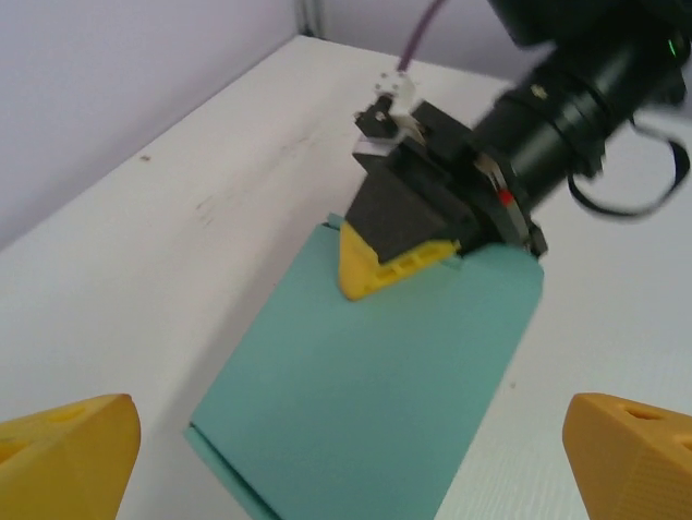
Prompt: does the camera sit more than 100 mm from the point at (x=167, y=475)
Response: yes

Prompt: Next, the distance between the point at (x=290, y=158) and the point at (x=167, y=475). Measure in mm. Tell me briefly.
Response: Best guess: 339 mm.

Prompt: please estimate depth for the point at (x=195, y=286)
Measure in mm. Tell me briefly.
Response: Close to 383 mm.

Prompt: What depth would a depth sensor at the camera report for the point at (x=580, y=301) (mm)? Tell me briefly.
Response: Approximately 351 mm.

Prompt: Could you estimate how far the point at (x=209, y=203) is from the camera (mm)? Tell me briefly.
Response: The camera is 450 mm from the point at (x=209, y=203).

